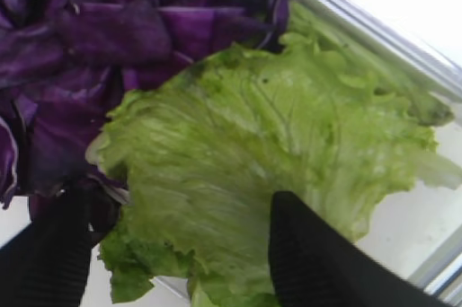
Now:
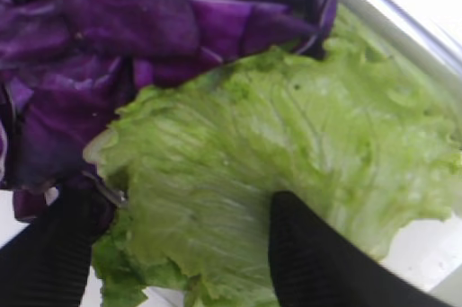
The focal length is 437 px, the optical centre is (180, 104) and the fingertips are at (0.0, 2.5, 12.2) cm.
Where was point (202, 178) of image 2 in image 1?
[188, 169]
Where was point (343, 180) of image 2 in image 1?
[311, 161]
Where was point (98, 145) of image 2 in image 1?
[95, 146]
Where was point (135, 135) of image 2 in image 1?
[126, 134]
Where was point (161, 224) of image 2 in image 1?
[159, 208]
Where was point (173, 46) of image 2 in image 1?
[149, 52]
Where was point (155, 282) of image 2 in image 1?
[160, 270]
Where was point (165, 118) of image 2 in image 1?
[150, 117]
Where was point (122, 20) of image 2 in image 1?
[105, 33]
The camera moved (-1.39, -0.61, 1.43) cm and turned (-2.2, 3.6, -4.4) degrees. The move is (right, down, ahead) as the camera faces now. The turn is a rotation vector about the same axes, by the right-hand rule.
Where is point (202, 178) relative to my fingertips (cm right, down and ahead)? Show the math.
In image 1: (188, 169)
Lens distortion: small
With the camera's turn undone = (188, 169) rotated by (2.2, -3.6, 4.4) degrees = (156, 151)
Parallax in x = 156 - 202 = -46 px
Pixels from centre = 156 - 180 = -24 px
Depth = (focal length × move right - pixels from centre × move ahead) / parallax = (437 × (-1.39) - (-24) × 1.43) / (-46) = (-607.43 - (-34.32)) / (-46) = -573.11 / (-46) = 12.5 cm
Right of the camera = (x - centre x) × depth / focal length = (202 - 180) × 12.5 / 437 = 0.6 cm
Down from the camera = (y - centre y) × depth / focal length = (178 - 104) × 12.5 / 437 = 2.1 cm
From the fingertips = (right, down, depth) - fingertips = (0.6, 2.1, 12.5) - (0.0, 2.5, 12.2) = (0.6, -0.4, 0.3) cm
If I closed now, would that point be between the fingertips? yes
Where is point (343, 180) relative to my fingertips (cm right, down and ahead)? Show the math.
In image 1: (311, 161)
Lens distortion: small
With the camera's turn undone = (311, 161) rotated by (2.2, -3.6, 4.4) degrees = (277, 152)
Parallax in x = 277 - 343 = -66 px
Pixels from centre = 277 - 180 = 97 px
Depth = (focal length × move right - pixels from centre × move ahead) / parallax = (437 × (-1.39) - 97 × 1.43) / (-66) = (-607.43 - 138.71) / (-66) = -746.14 / (-66) = 11.3 cm
Right of the camera = (x - centre x) × depth / focal length = (343 - 180) × 11.3 / 437 = 4.2 cm
Down from the camera = (y - centre y) × depth / focal length = (180 - 104) × 11.3 / 437 = 2.0 cm
From the fingertips = (right, down, depth) - fingertips = (4.2, 2.0, 11.3) - (0.0, 2.5, 12.2) = (4.2, -0.5, -0.9) cm
If I closed now, would that point be between the fingertips? maybe
